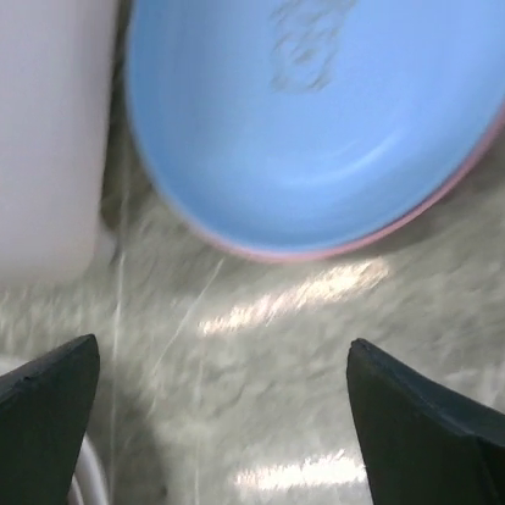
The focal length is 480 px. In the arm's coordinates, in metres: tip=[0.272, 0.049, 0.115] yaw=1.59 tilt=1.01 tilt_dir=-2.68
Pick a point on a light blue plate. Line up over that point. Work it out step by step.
Light blue plate: pixel (298, 122)
Where the gripper would land: (352, 327)
Offset right in the picture ≈ -0.023 m
Offset up in the picture ≈ 0.102 m
Picture right, in the arm's axes = (cos(yaw), sin(yaw)) = (cos(1.59), sin(1.59)) = (-0.019, 1.000)
Picture up, in the arm's axes = (-sin(yaw), cos(yaw)) = (-1.000, -0.019)
Move = offset right · picture right + offset up · picture up = -0.023 · (-0.019, 1.000) + 0.102 · (-1.000, -0.019) = (-0.102, -0.025) m
Goal = tip + move = (0.272, 0.049) + (-0.102, -0.025) = (0.170, 0.024) m
Length of the move = √((-0.102)² + (-0.025)²) = 0.105 m
Lined up before moving (within 0.02 m)? 0.105 ≥ 0.02, so no
